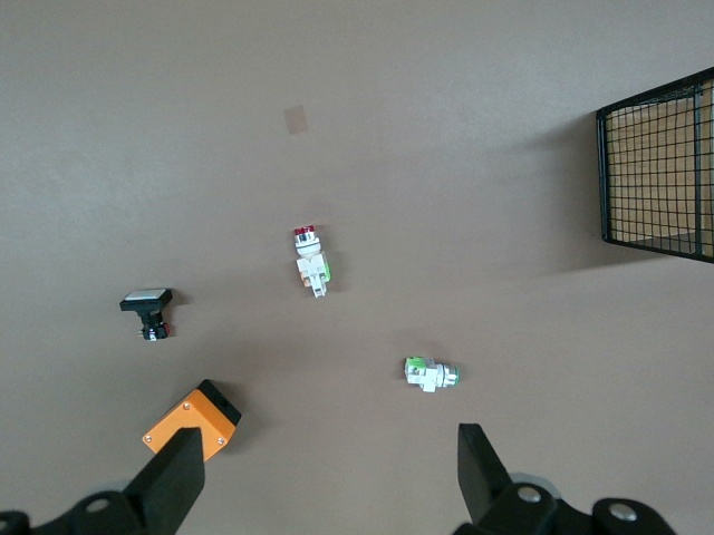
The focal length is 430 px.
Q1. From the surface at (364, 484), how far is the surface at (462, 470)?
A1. Around 500 millimetres

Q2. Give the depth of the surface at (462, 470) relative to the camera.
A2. Around 144 millimetres

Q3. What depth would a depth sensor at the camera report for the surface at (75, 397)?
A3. Around 567 millimetres

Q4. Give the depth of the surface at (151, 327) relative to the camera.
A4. Around 529 millimetres

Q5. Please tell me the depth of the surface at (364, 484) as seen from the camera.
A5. Around 590 millimetres

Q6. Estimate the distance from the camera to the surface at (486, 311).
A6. Around 544 millimetres

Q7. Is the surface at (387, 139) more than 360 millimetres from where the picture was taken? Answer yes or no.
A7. Yes

